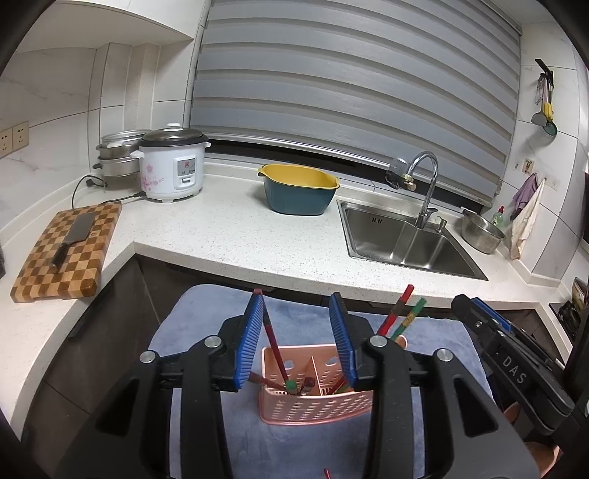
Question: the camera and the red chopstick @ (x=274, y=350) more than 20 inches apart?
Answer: No

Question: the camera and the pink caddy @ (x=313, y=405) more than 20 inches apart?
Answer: No

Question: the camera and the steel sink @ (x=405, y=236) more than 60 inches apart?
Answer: No

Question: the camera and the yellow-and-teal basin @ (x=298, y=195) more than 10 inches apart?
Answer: Yes

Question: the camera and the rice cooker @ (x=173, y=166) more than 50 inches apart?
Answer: No

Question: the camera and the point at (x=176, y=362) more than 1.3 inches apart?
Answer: Yes

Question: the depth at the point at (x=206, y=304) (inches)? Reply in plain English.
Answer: About 17.3 inches from the camera.

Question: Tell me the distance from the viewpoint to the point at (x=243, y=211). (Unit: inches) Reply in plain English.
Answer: Its depth is about 28.0 inches.

